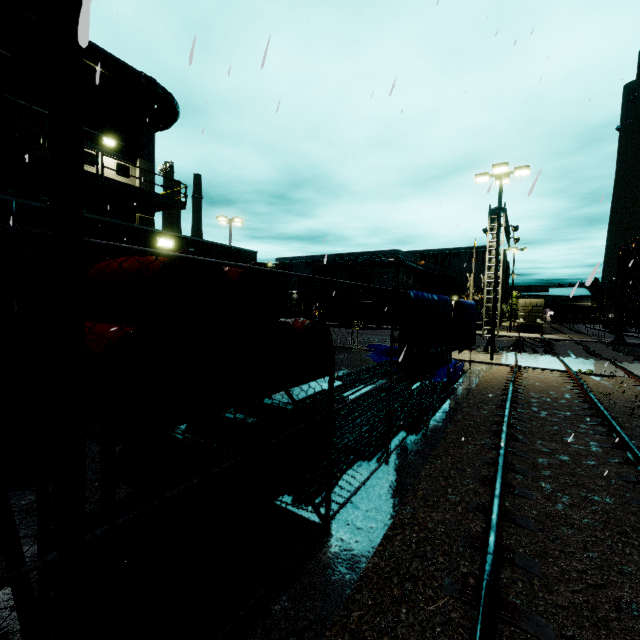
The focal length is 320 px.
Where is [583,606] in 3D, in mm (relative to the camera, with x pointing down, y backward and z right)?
(2642, -2951, 2430)

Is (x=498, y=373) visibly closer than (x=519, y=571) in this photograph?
No

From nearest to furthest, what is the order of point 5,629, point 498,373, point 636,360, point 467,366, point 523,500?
1. point 5,629
2. point 523,500
3. point 498,373
4. point 467,366
5. point 636,360

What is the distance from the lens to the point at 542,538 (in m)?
3.81

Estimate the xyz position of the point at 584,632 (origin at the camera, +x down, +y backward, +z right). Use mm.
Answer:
(2649, -2713, 2242)

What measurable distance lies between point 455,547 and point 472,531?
0.40m

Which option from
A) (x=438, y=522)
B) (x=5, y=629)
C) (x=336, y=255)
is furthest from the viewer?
(x=336, y=255)

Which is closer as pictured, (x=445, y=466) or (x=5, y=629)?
(x=5, y=629)

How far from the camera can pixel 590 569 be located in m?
3.38

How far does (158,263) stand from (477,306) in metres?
65.4

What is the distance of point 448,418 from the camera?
328 inches

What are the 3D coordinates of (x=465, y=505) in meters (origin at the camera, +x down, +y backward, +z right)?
(2.55, -4.40, 2.00)

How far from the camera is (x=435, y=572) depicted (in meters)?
3.29

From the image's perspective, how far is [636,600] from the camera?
9.94 ft

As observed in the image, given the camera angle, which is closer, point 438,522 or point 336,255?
point 438,522

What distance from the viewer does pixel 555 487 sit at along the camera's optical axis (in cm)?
493

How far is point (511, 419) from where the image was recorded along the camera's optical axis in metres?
7.88

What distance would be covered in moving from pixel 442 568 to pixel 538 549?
4.06 ft

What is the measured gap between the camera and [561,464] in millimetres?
5672

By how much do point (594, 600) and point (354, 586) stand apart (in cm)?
225

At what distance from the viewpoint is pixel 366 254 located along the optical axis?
46438 mm

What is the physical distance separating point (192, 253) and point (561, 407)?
10.7m

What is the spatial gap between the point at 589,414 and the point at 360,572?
8236mm
